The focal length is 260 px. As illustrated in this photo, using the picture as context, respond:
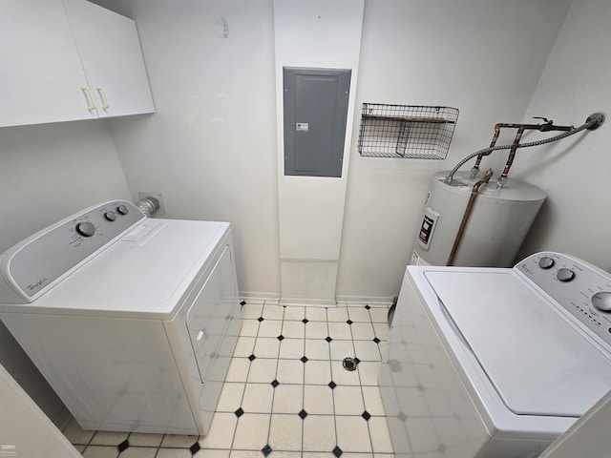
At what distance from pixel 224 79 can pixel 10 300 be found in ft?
5.02

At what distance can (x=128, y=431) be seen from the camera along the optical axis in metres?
1.45

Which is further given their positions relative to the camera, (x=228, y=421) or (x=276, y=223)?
(x=276, y=223)

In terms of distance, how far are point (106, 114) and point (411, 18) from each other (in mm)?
1771

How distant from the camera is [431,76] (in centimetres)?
160

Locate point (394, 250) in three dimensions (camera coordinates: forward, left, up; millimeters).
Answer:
(2184, -763, -184)

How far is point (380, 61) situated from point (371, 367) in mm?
2081

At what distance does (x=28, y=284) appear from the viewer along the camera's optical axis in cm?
101

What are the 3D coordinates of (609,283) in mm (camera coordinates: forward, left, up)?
(953, -1135, -205)

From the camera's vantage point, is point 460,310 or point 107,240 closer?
point 460,310

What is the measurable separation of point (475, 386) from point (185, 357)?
1.11m

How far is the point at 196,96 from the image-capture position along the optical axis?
1681 mm

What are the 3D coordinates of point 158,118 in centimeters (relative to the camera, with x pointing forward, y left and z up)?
(175, 100, 76)

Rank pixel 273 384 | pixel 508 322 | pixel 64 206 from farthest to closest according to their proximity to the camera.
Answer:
pixel 273 384, pixel 64 206, pixel 508 322

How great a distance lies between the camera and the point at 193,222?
167 centimetres

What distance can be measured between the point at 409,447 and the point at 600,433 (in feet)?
3.74

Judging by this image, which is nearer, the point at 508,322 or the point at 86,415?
the point at 508,322

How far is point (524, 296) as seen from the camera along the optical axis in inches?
43.8

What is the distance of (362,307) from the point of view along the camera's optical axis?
2422 mm

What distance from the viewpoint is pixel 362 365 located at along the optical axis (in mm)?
1896

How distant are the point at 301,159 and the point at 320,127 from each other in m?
0.25

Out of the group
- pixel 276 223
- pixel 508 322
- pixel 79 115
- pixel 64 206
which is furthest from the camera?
pixel 276 223

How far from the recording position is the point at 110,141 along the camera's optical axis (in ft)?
5.89
